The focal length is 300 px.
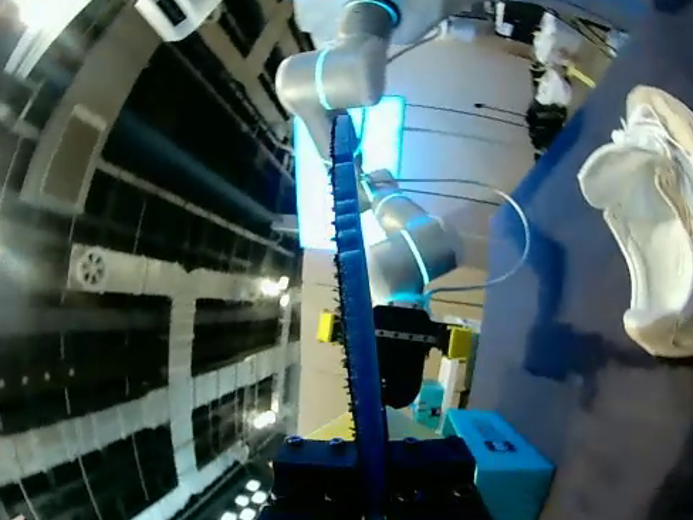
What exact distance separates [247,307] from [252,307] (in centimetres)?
13.3

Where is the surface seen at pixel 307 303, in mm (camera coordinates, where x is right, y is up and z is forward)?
(-326, -354, 2463)

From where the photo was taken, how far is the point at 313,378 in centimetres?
251.7

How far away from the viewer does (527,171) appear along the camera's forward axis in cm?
200.1

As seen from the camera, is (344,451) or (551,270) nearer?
(344,451)

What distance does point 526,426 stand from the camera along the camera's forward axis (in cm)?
44.7

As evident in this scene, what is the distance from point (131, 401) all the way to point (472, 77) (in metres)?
5.713

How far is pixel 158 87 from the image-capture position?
3104 mm

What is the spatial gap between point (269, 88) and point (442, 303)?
5351 mm

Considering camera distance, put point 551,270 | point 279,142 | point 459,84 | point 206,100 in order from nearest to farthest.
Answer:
point 551,270
point 459,84
point 206,100
point 279,142

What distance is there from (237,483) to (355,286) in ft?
24.015

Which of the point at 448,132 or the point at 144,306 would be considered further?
the point at 144,306

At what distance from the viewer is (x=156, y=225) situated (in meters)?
3.798

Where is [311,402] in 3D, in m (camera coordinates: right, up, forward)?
(-0.345, -1.301, 2.538)

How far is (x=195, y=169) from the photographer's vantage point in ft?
13.958

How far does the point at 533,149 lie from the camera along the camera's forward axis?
1.993m

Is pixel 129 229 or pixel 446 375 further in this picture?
pixel 129 229

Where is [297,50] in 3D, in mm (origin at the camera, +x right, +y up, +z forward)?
(-1257, 4881, 5682)

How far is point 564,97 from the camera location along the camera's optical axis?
1.563m

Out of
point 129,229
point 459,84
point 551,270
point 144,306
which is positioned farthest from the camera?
point 144,306

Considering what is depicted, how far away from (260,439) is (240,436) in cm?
86.9

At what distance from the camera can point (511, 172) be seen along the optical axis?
204.0cm

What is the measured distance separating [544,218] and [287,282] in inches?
271.82
